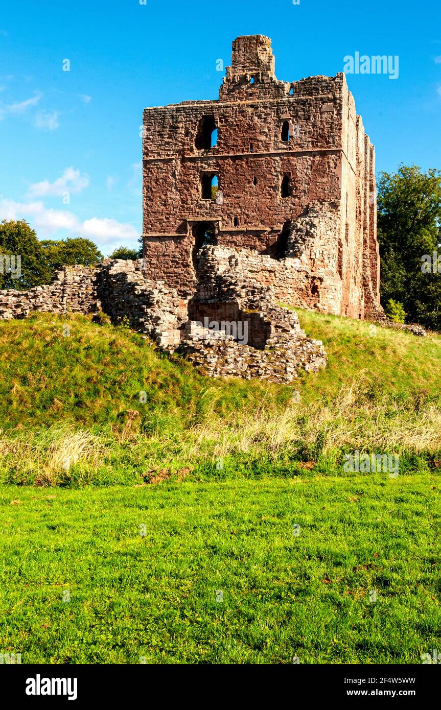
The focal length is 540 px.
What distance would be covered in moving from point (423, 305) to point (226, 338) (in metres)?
31.3

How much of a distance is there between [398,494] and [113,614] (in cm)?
538

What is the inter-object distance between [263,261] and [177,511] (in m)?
18.2

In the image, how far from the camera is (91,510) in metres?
8.48

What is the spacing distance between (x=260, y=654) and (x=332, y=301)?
25.0m

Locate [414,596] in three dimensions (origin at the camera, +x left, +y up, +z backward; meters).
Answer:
(-1.94, -2.41, -5.42)

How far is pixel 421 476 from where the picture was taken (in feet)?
32.9

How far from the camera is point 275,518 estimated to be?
7.86 meters

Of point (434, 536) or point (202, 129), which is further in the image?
point (202, 129)

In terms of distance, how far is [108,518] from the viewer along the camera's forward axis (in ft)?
26.2

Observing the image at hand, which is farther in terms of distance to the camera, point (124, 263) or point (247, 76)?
point (247, 76)

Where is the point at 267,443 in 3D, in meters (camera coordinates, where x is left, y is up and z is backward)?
(-0.98, -1.86, -11.51)

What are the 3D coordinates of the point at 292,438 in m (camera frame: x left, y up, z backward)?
(-1.51, -1.77, -11.52)

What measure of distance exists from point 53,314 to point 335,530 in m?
16.3

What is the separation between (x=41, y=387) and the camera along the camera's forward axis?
51.3 feet

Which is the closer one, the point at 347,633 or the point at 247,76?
the point at 347,633

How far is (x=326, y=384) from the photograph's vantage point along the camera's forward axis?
706 inches

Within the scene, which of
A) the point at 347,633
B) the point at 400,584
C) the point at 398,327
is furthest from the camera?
the point at 398,327

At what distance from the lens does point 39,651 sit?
4656 mm

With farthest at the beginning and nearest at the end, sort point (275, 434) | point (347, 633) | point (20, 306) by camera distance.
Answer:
point (20, 306), point (275, 434), point (347, 633)

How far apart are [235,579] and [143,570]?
42.4 inches

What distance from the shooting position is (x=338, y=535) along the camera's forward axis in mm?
7125
